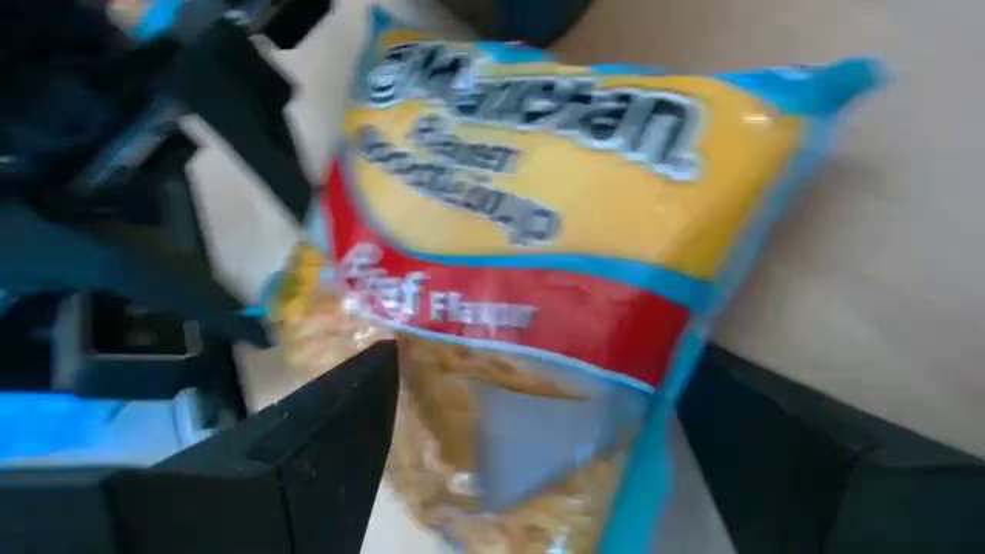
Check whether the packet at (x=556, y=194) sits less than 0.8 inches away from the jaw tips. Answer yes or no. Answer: no
